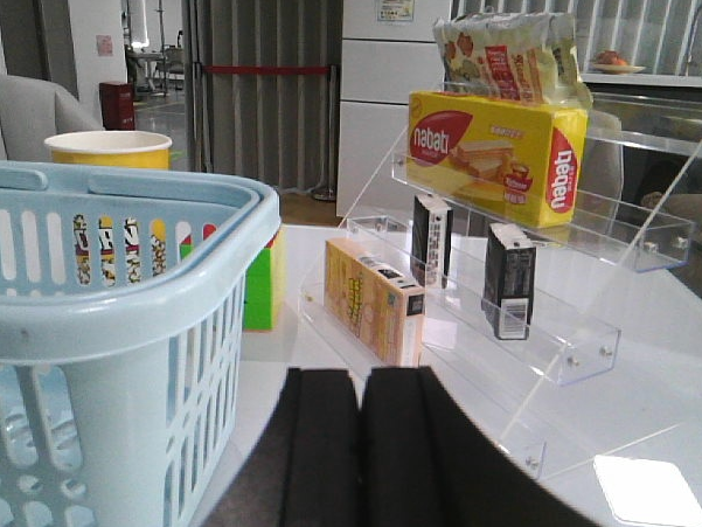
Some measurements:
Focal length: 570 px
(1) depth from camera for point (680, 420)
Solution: 478 millimeters
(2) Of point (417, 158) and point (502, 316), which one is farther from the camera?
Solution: point (417, 158)
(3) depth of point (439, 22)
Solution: 560 millimeters
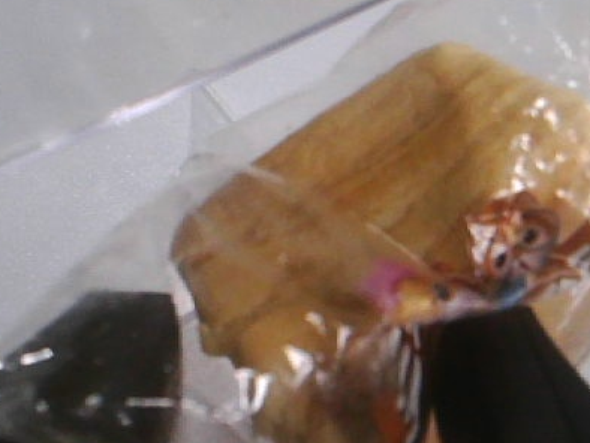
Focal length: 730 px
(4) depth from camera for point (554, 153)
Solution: 115 millimeters
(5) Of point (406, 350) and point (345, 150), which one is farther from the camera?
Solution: point (345, 150)
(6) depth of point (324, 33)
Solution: 375 millimeters
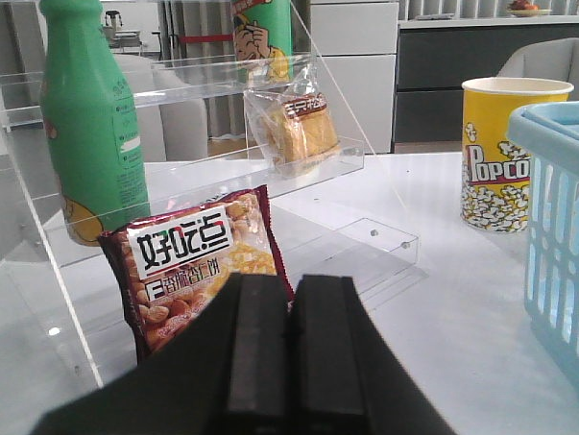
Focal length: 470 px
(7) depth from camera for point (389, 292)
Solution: 479 millimeters
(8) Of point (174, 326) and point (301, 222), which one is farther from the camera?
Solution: point (301, 222)
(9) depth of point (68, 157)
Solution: 341 millimeters
